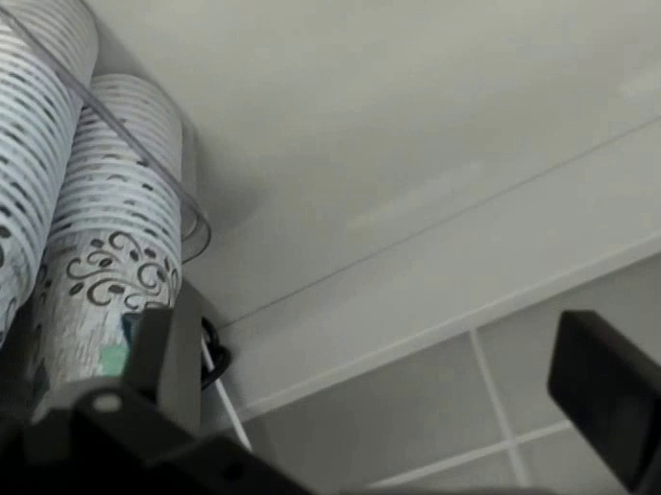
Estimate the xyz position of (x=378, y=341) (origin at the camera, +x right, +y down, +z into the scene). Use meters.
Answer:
(0.037, 0.078, 0.590)

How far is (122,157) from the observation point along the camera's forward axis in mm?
410

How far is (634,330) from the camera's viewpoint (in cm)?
51.1

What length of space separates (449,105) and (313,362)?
0.777ft

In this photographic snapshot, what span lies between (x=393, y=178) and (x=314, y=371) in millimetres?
174

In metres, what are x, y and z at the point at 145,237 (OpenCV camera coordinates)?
(-0.103, -0.006, 0.381)

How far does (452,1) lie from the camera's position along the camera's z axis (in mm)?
490

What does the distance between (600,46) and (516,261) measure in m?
0.17

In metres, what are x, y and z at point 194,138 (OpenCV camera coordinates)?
(-0.104, -0.084, 0.532)

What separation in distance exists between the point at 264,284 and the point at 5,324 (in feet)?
1.28

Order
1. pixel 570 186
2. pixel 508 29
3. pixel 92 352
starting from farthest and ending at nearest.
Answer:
pixel 570 186, pixel 508 29, pixel 92 352

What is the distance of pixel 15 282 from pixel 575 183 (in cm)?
45.1

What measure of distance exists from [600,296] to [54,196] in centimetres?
38.9

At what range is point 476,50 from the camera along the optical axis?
1.700 ft

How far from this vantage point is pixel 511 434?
19.75 inches

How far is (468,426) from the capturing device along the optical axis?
20.40 inches

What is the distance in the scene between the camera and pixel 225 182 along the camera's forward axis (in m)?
0.57

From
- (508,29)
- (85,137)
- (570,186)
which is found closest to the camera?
(85,137)

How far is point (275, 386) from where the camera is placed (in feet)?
2.00

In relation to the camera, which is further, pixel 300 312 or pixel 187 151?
pixel 300 312

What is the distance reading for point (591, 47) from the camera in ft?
1.75

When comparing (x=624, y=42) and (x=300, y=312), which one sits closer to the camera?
(x=624, y=42)

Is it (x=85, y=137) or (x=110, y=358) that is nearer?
(x=110, y=358)
